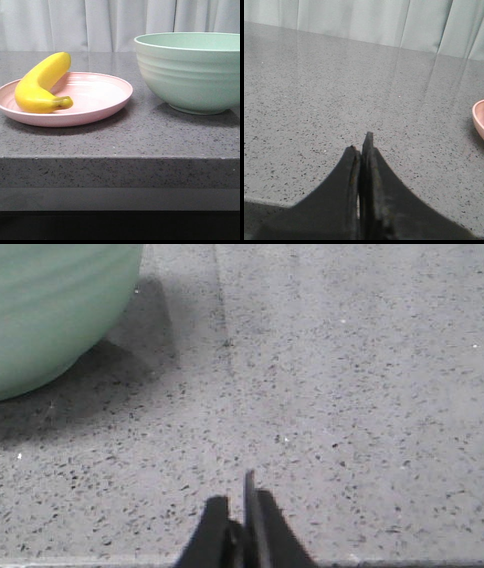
Getting the TCP in line with the bowl seen at <1, 266> takes 9 cm left and 4 cm up.
The forward offset of the bowl seen at <1, 266> from the gripper's fingertips along the gripper's axis is 10 cm.
